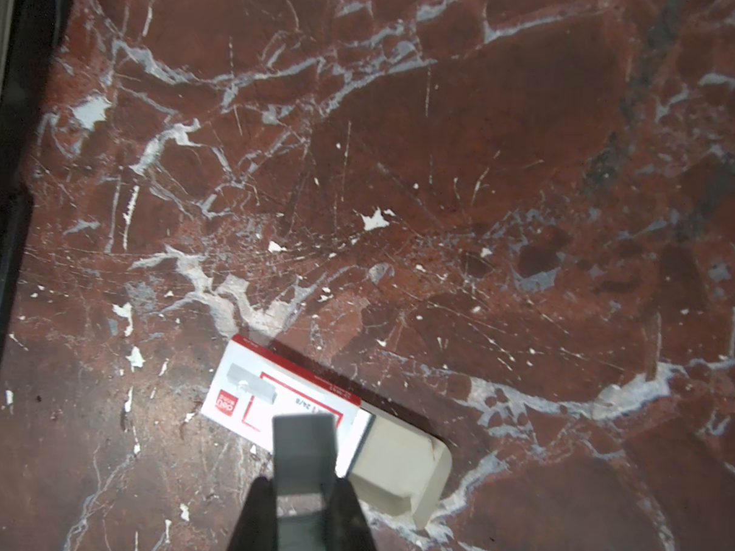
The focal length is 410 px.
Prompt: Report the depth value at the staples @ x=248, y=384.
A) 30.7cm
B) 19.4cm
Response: B) 19.4cm

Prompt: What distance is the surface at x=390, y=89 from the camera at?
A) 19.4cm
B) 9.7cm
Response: A) 19.4cm

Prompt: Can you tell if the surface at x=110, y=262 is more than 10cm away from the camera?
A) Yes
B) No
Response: A) Yes

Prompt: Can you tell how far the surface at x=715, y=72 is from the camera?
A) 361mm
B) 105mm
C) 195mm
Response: C) 195mm

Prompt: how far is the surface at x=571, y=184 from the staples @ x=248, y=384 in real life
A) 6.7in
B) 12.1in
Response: A) 6.7in

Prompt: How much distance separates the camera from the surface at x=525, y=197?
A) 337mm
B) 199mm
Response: B) 199mm

